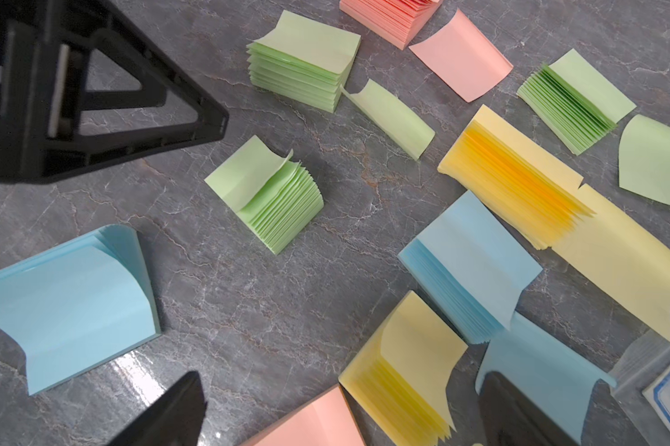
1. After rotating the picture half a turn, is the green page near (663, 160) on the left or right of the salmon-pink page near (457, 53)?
Left.
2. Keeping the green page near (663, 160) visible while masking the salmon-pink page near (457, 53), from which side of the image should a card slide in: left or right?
Left.
